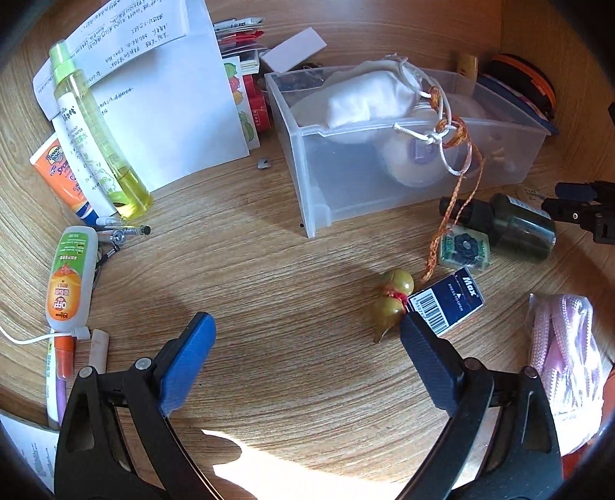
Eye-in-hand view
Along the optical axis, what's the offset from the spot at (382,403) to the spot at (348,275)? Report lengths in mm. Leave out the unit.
45
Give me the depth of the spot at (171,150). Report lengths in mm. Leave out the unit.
201
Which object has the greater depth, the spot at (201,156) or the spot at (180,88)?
spot at (201,156)
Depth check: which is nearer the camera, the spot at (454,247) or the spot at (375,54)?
spot at (454,247)
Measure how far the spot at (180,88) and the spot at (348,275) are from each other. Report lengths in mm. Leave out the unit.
214
